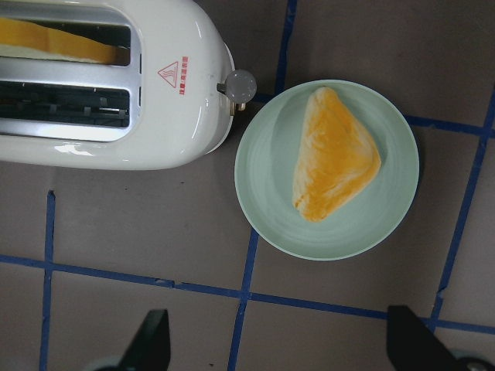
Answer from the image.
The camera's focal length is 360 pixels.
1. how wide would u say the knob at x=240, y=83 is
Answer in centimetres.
2.4 cm.
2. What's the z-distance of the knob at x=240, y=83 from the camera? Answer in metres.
0.260 m.
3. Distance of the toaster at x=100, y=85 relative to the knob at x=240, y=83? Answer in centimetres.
9.8 cm.
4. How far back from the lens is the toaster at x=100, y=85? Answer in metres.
0.251 m.
